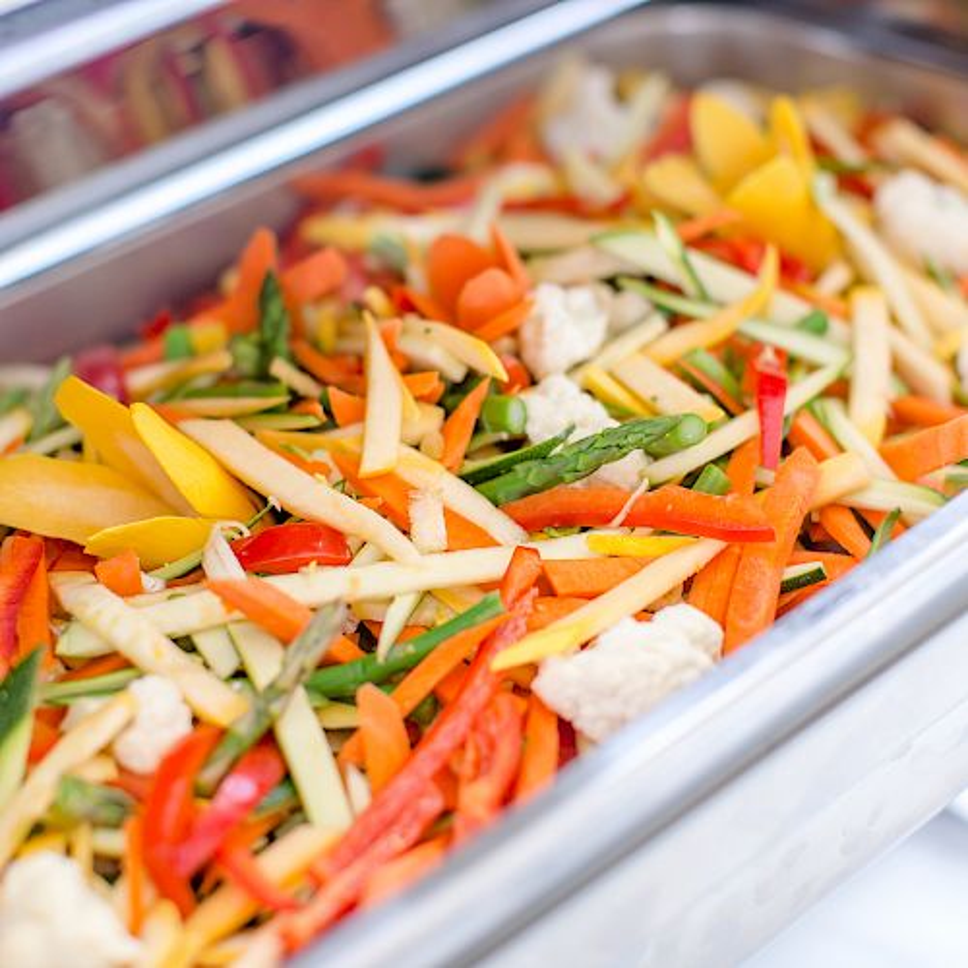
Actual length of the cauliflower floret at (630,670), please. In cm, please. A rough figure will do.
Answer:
around 4 cm
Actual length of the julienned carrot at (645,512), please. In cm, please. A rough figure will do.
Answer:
around 7 cm
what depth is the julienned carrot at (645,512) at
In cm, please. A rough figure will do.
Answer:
around 55 cm
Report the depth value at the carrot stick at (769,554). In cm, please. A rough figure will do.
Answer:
around 54 cm
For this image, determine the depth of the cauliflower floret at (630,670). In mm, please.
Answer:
around 506 mm
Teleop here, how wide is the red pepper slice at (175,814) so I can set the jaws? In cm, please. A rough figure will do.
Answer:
around 1 cm
